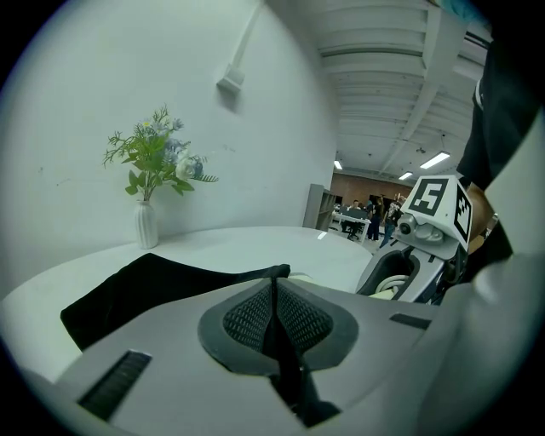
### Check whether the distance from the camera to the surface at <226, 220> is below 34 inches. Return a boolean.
true

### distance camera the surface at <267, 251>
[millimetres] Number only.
398

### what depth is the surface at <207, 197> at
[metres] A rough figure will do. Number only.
0.44

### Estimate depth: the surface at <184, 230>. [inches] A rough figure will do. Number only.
15

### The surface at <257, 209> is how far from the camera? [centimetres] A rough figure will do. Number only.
69

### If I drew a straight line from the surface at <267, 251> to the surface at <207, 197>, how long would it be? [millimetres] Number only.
293

